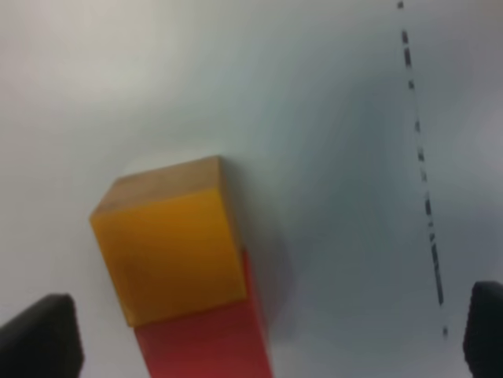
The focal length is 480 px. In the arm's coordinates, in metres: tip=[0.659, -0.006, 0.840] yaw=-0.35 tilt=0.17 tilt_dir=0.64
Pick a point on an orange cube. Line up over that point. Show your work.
Orange cube: pixel (165, 228)
Where the gripper would land: (244, 247)
Error right in the picture ≈ -0.025 m
Error up in the picture ≈ 0.010 m
Picture right, in the arm's axes = (cos(yaw), sin(yaw)) = (cos(-0.35), sin(-0.35)) = (0.939, -0.343)
Picture up, in the arm's axes = (-sin(yaw), cos(yaw)) = (0.343, 0.939)
Move = error right × picture right + error up × picture up = -0.025 × (0.939, -0.343) + 0.010 × (0.343, 0.939) = (-0.020, 0.018) m
Goal = tip + move = (0.659, -0.006) + (-0.020, 0.018) = (0.639, 0.012) m
Length of the move = √((-0.020)² + 0.018²) = 0.027 m
Lined up to begin with (within 0.02 m)? 0.027 ≥ 0.02, so no
